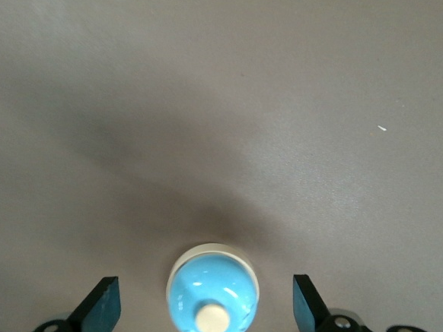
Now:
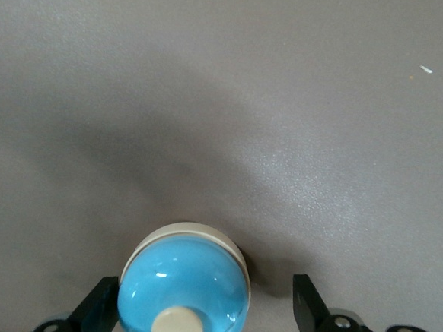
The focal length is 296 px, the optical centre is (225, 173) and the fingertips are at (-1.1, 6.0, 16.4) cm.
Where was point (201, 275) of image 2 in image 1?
[224, 282]
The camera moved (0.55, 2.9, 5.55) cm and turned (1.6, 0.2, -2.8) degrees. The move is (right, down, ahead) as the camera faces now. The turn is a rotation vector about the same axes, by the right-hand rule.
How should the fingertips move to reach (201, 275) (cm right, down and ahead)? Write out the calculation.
Same point in image 1: (224, 282)
Lens distortion: small
Corrected for the turn = (224, 282) rotated by (-1.6, -0.2, 2.8) degrees = (217, 291)
Disparity in x = 217 − 201 = 16 px
Pixels from centre = 217 − 225 = -8 px
Depth = (focal length × move right − pixels from centre × move ahead) / disparity = (296 × 0.55 − (-8) × 5.55) / 16 = (162.8 − (-44.4)) / 16 = 207.2 / 16 = 12.9 cm
Right of the camera = (x − centre x) × depth / focal length = (201 − 225) × 12.9 / 296 = -1.0 cm
Down from the camera = (y − centre y) × depth / focal length = (275 − 173) × 12.9 / 296 = 4.4 cm
From the fingertips = (right, down, depth) − fingertips = (-1.0, 4.4, 12.9) − (-1.1, 6.0, 16.4) = (0.1, -1.6, -3.5) cm
If I closed now, would that point be between the fingertips? no
